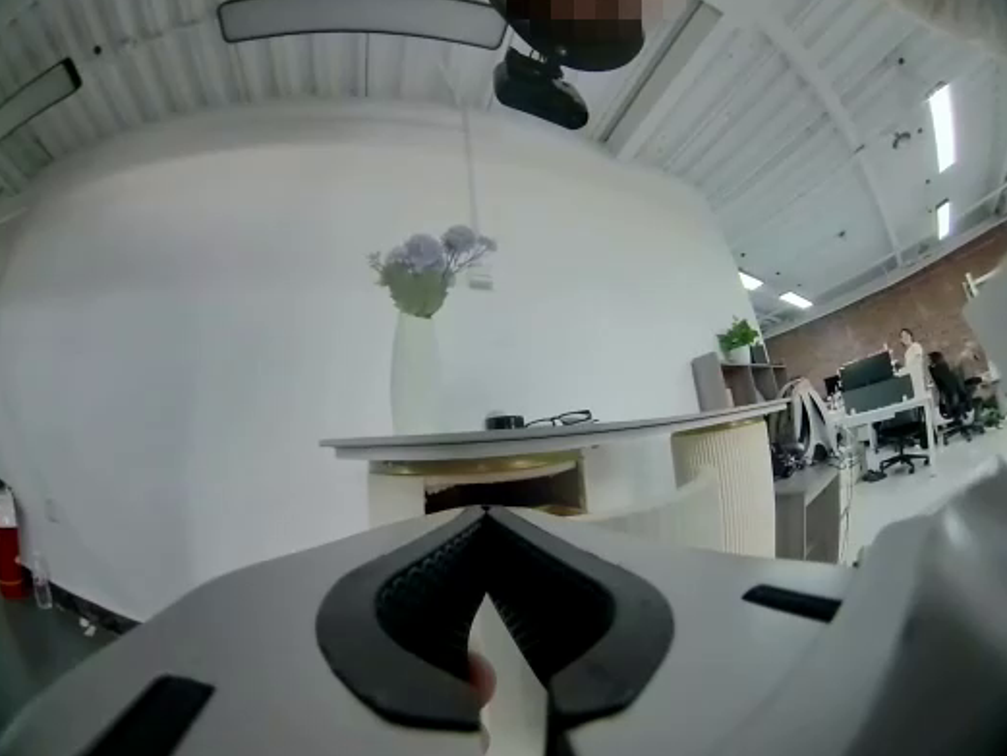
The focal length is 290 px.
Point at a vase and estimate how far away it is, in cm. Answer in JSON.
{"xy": [414, 358], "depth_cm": 41.5}
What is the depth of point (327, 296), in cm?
92.8
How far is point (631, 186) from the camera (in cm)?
155.6
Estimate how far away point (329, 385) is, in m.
0.856
